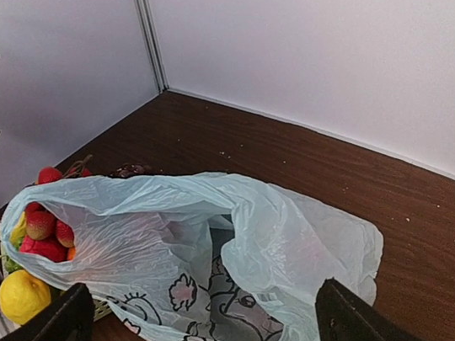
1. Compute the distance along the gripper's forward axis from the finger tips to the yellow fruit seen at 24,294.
~0.121m
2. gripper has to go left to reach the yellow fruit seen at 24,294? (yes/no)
yes
